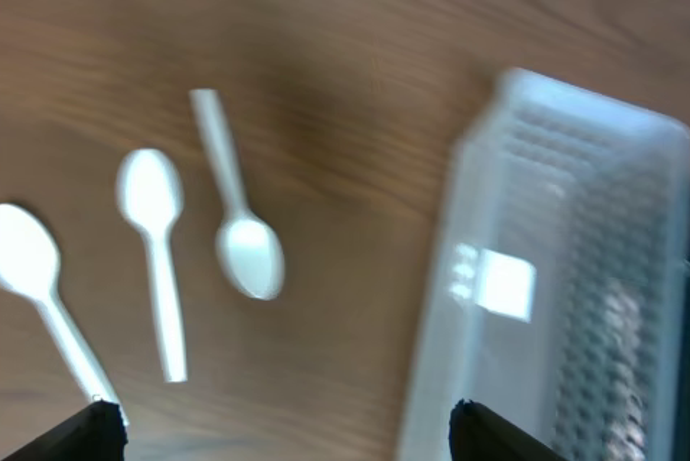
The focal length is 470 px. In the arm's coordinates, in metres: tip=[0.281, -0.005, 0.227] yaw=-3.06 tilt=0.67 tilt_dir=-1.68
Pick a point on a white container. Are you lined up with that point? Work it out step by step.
White container: at (549, 337)
Spot straight below the gripper: (227, 377)
Gap right in the image ~ 0.247 m
Gap up in the image ~ 0.030 m
Image right, in the arm's axes = (cos(yaw), sin(yaw)) = (cos(-3.06), sin(-3.06)) = (-0.997, -0.082)
Image up, in the arm's axes = (-sin(yaw), cos(yaw)) = (0.082, -0.997)
Move = gap right * image right + gap up * image up = 0.247 * (-0.997, -0.082) + 0.030 * (0.082, -0.997) = (-0.244, -0.050) m
New position = tip + move = (0.281, -0.005) + (-0.244, -0.050) = (0.037, -0.055) m
Length of the move = sqrt((-0.244)**2 + (-0.050)**2) = 0.249 m
Lined up (within 0.02 m)? 0.249 >= 0.02, so no
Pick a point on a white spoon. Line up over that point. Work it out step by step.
White spoon: at (251, 257)
Spot straight below the gripper: (227, 377)
Gap right in the image ~ 0.014 m
Gap up in the image ~ 0.082 m
Image right, in the arm's axes = (cos(yaw), sin(yaw)) = (cos(-3.06), sin(-3.06)) = (-0.997, -0.082)
Image up, in the arm's axes = (-sin(yaw), cos(yaw)) = (0.082, -0.997)
Move = gap right * image right + gap up * image up = 0.014 * (-0.997, -0.082) + 0.082 * (0.082, -0.997) = (-0.007, -0.083) m
New position = tip + move = (0.281, -0.005) + (-0.007, -0.083) = (0.274, -0.088) m
Length of the move = sqrt((-0.007)**2 + (-0.083)**2) = 0.083 m
Lined up before moving (within 0.02 m)? 0.083 >= 0.02, so no
